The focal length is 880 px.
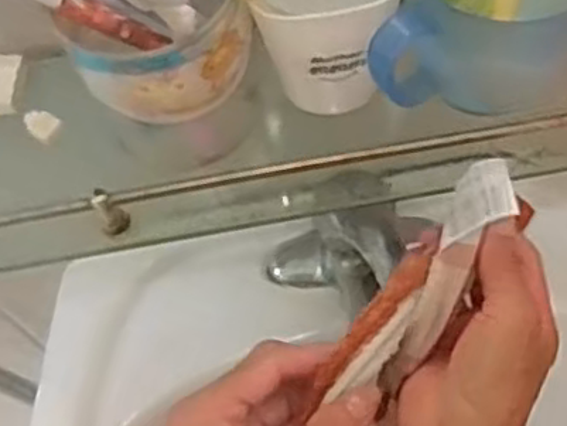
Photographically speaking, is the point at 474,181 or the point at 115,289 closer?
the point at 474,181

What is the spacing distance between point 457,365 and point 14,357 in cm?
49.8

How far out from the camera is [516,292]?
380 millimetres

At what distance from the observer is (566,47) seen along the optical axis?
0.370 m

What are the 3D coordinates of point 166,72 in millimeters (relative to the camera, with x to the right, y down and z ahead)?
(-48, -58, 370)

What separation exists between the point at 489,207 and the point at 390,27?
0.290ft

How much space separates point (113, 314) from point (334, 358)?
28.4cm

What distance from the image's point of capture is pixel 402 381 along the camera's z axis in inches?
15.94

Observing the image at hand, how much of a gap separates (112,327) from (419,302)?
30.0 cm

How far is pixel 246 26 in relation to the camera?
383 millimetres

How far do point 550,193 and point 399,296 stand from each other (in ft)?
0.935

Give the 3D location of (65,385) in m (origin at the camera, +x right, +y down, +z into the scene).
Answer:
(-0.145, 0.116, 0.634)

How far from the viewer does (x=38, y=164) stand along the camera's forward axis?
0.552 metres

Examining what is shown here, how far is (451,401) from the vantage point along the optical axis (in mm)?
373

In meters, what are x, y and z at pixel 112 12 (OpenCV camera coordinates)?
(-0.072, -0.085, 0.378)

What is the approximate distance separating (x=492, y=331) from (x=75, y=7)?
0.219 metres

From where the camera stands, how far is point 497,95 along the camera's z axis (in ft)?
1.304

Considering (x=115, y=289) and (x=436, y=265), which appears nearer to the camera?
(x=436, y=265)

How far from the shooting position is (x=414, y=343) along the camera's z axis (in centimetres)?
39.6

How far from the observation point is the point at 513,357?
1.201ft
